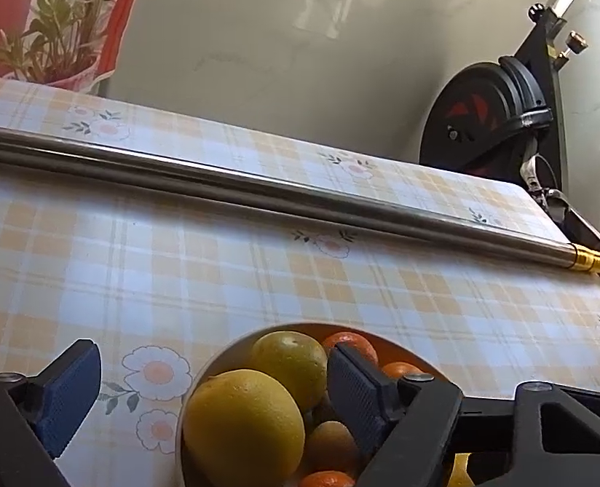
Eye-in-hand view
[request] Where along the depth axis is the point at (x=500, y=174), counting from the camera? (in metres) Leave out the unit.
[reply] 1.312
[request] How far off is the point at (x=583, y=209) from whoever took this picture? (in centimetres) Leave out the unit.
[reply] 136.1
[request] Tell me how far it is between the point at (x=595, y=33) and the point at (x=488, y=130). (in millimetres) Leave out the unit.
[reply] 498
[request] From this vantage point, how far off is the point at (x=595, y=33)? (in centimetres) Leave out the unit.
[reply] 135.9
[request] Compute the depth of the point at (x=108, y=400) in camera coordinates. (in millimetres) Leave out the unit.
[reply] 265
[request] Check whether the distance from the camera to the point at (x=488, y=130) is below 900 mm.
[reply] no
